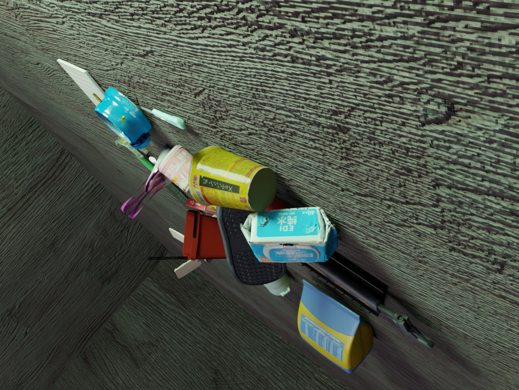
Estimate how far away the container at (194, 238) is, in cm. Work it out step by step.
Edge pixels: (150, 256), (225, 257)
True span ≈ 18.3 cm
Span in pixels = √((225 - 150)² + (257 - 256)²) = 75 px
Focal length ≈ 500 px
Depth = focal length × true span / span in pixels = 500 × 18.3 / 75 = 122.0 cm
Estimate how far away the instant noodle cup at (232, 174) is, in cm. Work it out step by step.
Edge pixels: (189, 178), (276, 178)
True span ≈ 13.6 cm
Span in pixels = 276 - 189 = 87 px
Depth = focal length × true span / span in pixels = 500 × 13.6 / 87 = 78.2 cm
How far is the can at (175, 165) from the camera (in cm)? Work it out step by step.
Edge pixels: (158, 166), (189, 191)
True span ≈ 8.0 cm
Span in pixels = √((189 - 158)² + (191 - 166)²) = 40 px
Depth = focal length × true span / span in pixels = 500 × 8.0 / 40 = 100.0 cm
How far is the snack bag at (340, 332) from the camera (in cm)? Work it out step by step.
Edge pixels: (299, 304), (368, 353)
True span ≈ 19.5 cm
Span in pixels = √((368 - 299)² + (353 - 304)²) = 85 px
Depth = focal length × true span / span in pixels = 500 × 19.5 / 85 = 114.7 cm
